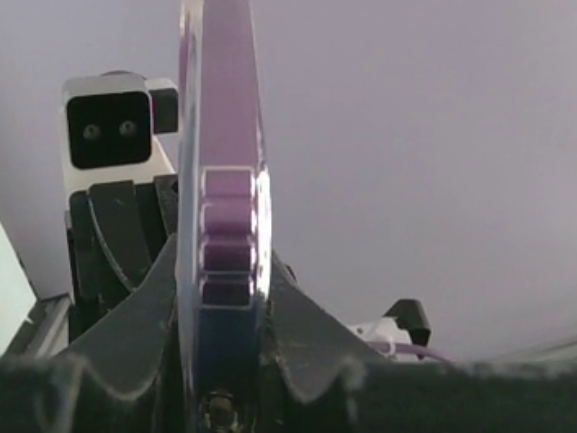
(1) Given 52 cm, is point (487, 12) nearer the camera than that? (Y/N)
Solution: N.
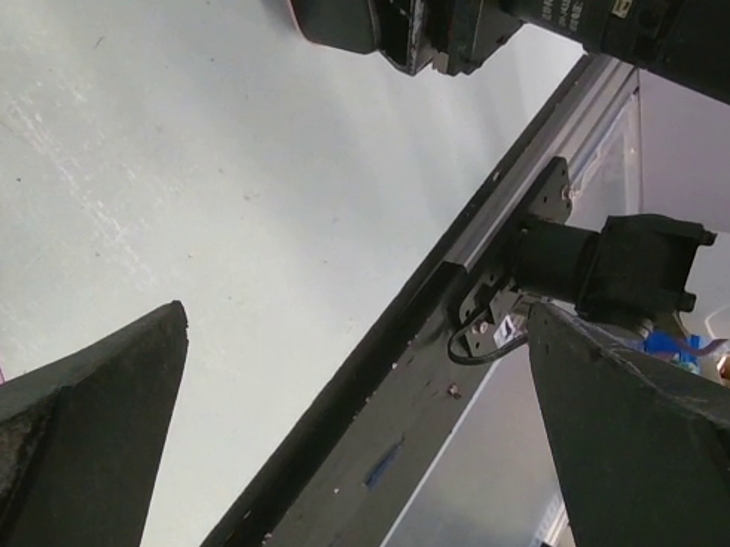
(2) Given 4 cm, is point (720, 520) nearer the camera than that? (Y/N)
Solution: N.
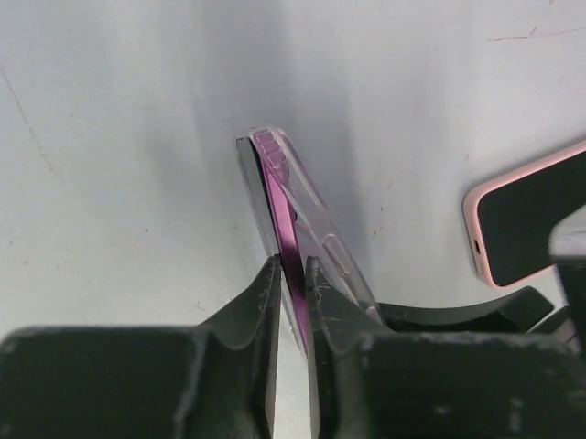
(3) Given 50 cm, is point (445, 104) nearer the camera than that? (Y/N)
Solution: Y.
